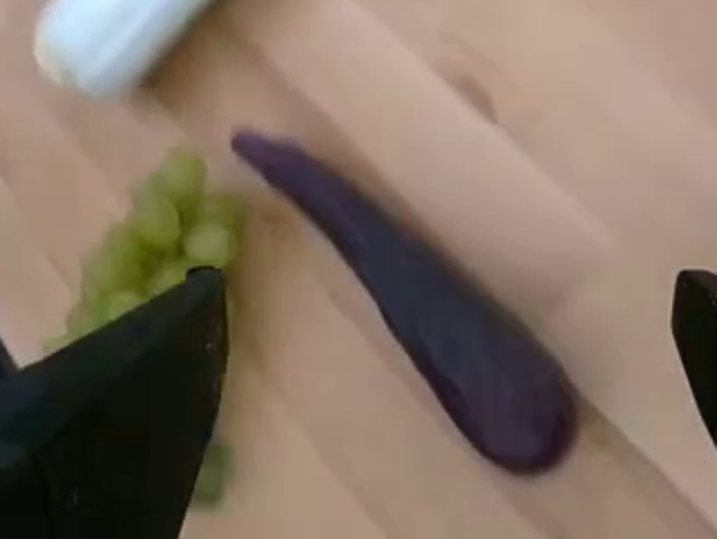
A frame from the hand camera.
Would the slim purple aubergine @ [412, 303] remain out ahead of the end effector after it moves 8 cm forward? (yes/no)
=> Yes
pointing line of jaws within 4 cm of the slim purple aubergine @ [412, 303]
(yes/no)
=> No
